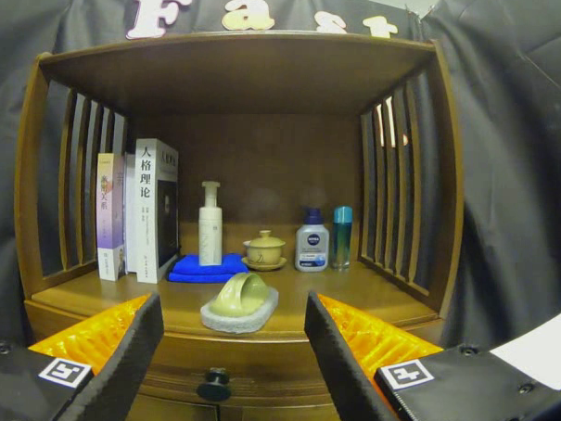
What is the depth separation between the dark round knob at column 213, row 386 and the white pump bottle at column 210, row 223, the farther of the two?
26.9 cm.
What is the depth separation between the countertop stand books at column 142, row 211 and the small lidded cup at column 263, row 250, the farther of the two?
11.8 cm.
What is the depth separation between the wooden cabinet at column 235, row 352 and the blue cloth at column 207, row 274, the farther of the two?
19.5 cm.
